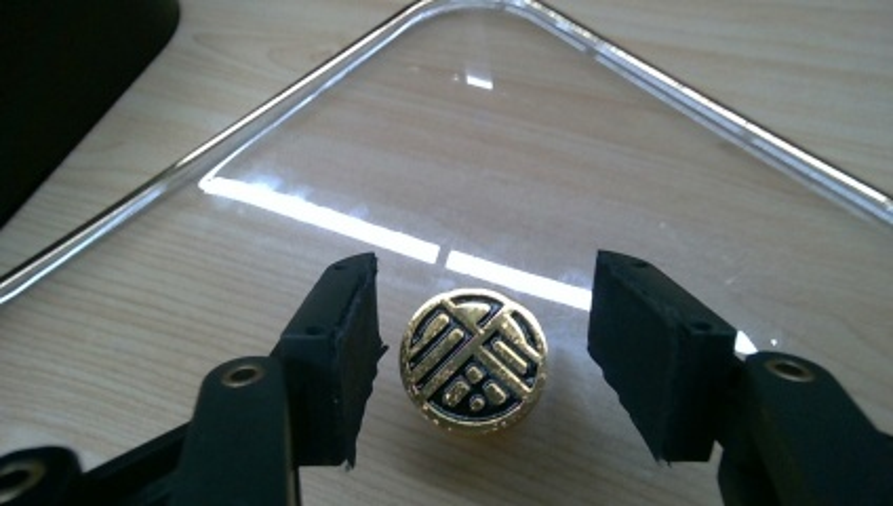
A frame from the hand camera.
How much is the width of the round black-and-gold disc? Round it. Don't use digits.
three centimetres

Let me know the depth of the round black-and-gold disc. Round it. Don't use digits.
eleven centimetres

